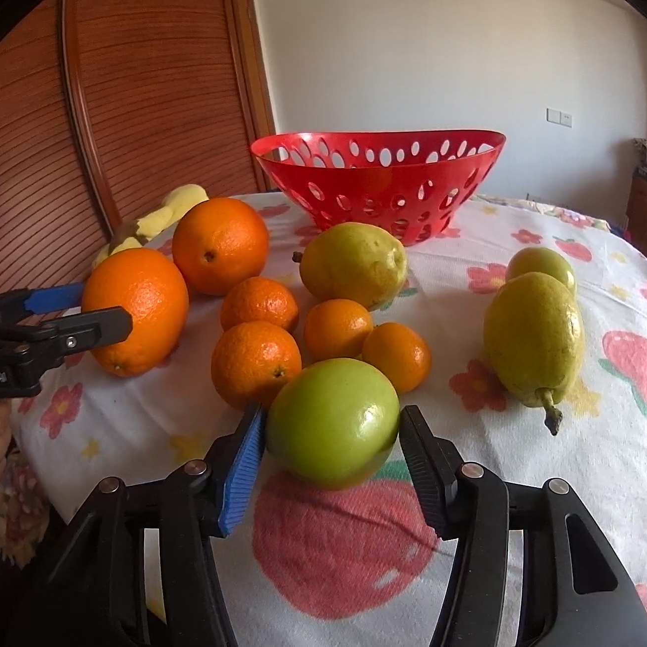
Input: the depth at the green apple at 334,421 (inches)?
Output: The camera is 3.7 in from the green apple at 334,421.
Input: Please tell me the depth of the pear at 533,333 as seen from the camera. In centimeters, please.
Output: The depth is 11.4 cm.
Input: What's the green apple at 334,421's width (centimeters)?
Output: Just about 4.4 cm.
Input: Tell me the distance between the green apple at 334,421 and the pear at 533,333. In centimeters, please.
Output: Approximately 9.4 cm.
